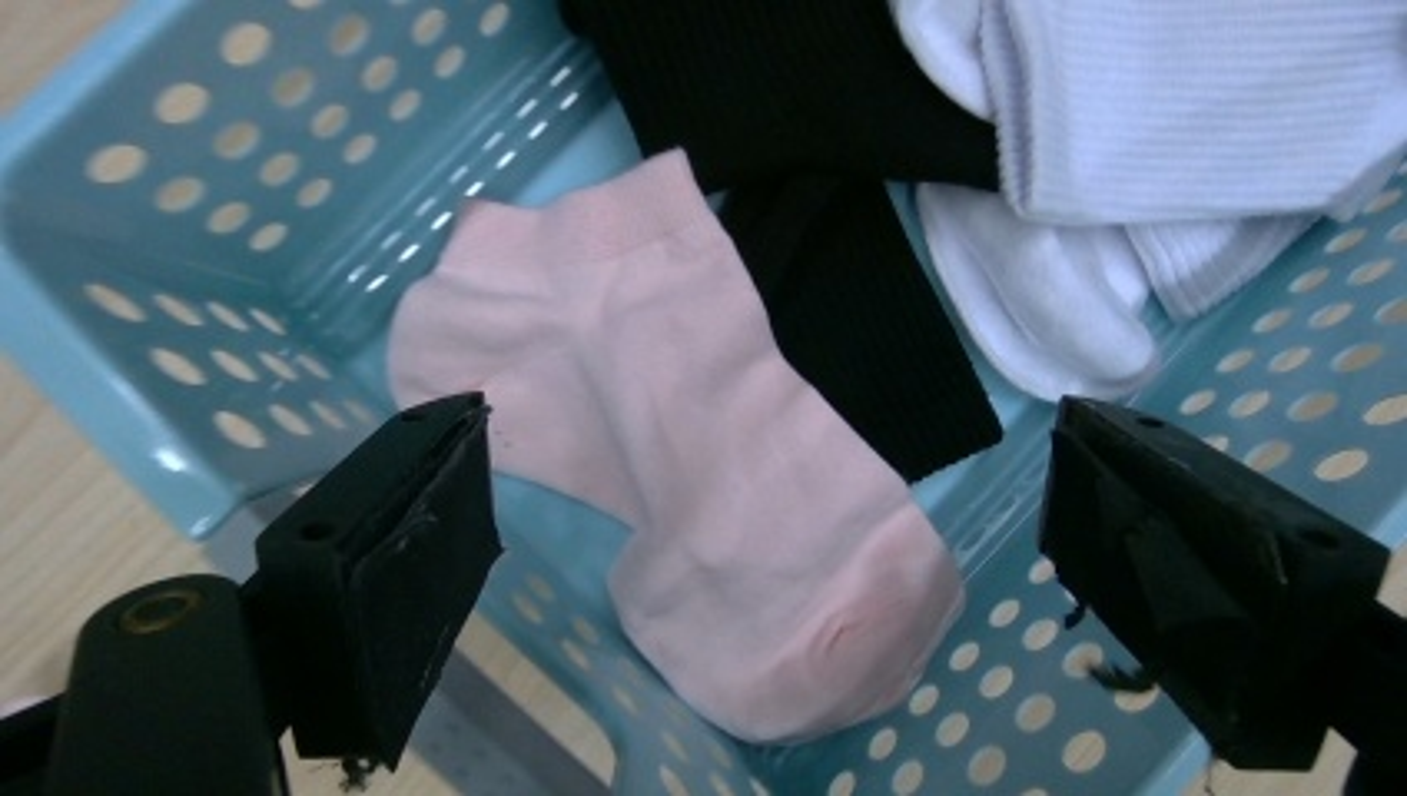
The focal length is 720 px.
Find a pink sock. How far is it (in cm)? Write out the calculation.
Position in the image: (582, 313)
Opposite edges: (491, 203), (841, 723)
Size in the image = sqrt((841 - 491)^2 + (723 - 203)^2) = 627 px
Real size ≈ 16.3 cm
Distance from the camera = focal length * real size / size in the image = 720 * 16.3 / 627 = 18.7 cm
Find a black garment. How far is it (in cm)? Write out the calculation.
Position in the image: (867, 339)
Opposite edges: (787, 179), (932, 470)
Size in the image = sqrt((932 - 787)^2 + (470 - 179)^2) = 325 px
Real size ≈ 8.5 cm
Distance from the camera = focal length * real size / size in the image = 720 * 8.5 / 325 = 18.8 cm
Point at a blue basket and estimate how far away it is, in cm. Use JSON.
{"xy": [247, 157], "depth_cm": 14.5}
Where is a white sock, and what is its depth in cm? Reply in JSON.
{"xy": [1046, 286], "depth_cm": 18.4}
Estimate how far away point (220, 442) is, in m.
0.117
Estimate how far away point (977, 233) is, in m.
0.190
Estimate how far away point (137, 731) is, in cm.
5.0
